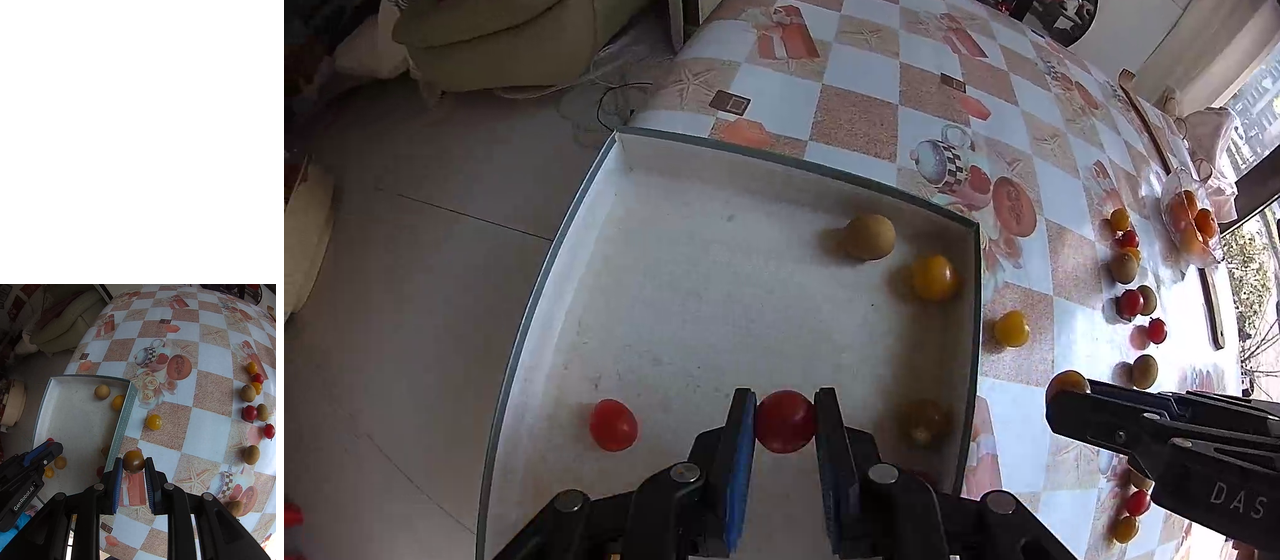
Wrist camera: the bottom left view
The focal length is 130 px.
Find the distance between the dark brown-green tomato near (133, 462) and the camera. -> roughly 112 mm
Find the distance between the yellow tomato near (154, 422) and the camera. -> roughly 174 mm
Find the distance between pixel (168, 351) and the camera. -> roughly 206 mm
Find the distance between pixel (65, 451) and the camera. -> roughly 228 mm
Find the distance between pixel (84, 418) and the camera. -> roughly 228 mm
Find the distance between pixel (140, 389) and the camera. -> roughly 210 mm
